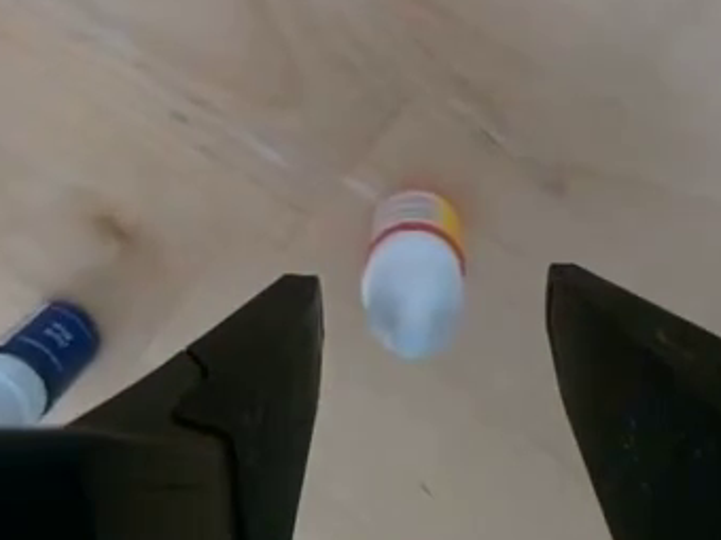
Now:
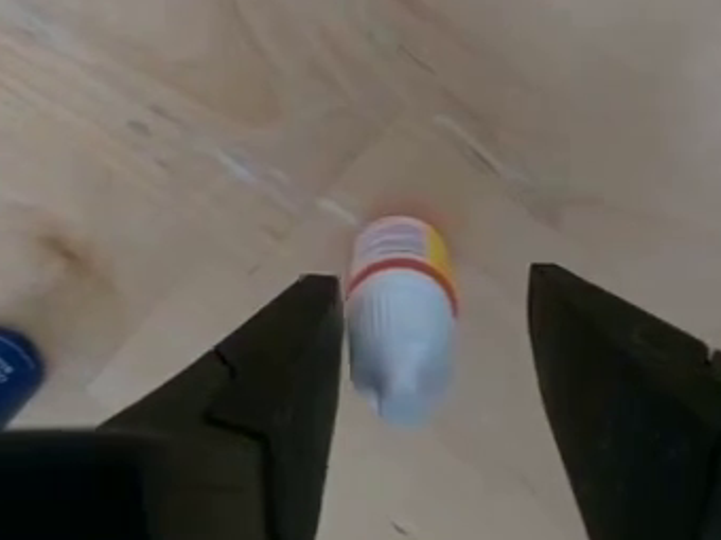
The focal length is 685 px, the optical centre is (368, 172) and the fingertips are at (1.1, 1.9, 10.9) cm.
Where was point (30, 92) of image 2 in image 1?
[87, 88]
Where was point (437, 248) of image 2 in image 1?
[448, 216]
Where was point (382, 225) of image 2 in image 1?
[398, 197]
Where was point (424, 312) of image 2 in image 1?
[435, 269]
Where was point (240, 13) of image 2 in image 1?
[269, 14]
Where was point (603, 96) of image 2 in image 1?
[600, 77]
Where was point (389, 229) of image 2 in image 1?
[404, 200]
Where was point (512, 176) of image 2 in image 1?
[518, 152]
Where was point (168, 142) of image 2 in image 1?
[206, 130]
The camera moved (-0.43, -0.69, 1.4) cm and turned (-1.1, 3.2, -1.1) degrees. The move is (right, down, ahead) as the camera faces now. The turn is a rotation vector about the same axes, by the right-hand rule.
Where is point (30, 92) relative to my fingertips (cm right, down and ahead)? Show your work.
Match in image 1: (87, 88)
Lens distortion: small
With the camera's turn undone = (87, 88) rotated by (1.1, -3.2, 1.1) degrees = (42, 66)
Parallax in y = 66 − 92 = -26 px
Pixels from centre = 66 − 172 = -106 px
Depth = (focal length × move down − pixels from centre × move ahead) ÷ parallax = (685 × (-0.69) − (-106) × 1.4) ÷ (-26) = (-472.65 − (-148.4)) ÷ (-26) = -324.25 ÷ (-26) = 12.5 cm
Right of the camera = (x − centre x) × depth ÷ focal length = (30 − 368) × 12.5 ÷ 685 = -6.2 cm
Down from the camera = (y − centre y) × depth ÷ focal length = (92 − 172) × 12.5 ÷ 685 = -1.5 cm
Offset = (right, down, depth) − fingertips = (-6.2, -1.5, 12.5) − (1.1, 1.9, 10.9) = (-7.3, -3.4, 1.6) cm
Between the fingers? no
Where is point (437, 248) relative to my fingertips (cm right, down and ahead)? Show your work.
Match in image 1: (448, 216)
Lens distortion: small
With the camera's turn undone = (448, 216) rotated by (1.1, -3.2, 1.1) degrees = (409, 204)
Parallax in y = 204 − 248 = -44 px
Pixels from centre = 204 − 172 = 32 px
Depth = (focal length × move down − pixels from centre × move ahead) ÷ parallax = (685 × (-0.69) − 32 × 1.4) ÷ (-44) = (-472.65 − 44.8) ÷ (-44) = -517.45 ÷ (-44) = 11.8 cm
Right of the camera = (x − centre x) × depth ÷ focal length = (437 − 368) × 11.8 ÷ 685 = 1.2 cm
Down from the camera = (y − centre y) × depth ÷ focal length = (248 − 172) × 11.8 ÷ 685 = 1.3 cm
Offset = (right, down, depth) − fingertips = (1.2, 1.3, 11.8) − (1.1, 1.9, 10.9) = (0.1, -0.6, 0.9) cm
Between the fingers? maybe
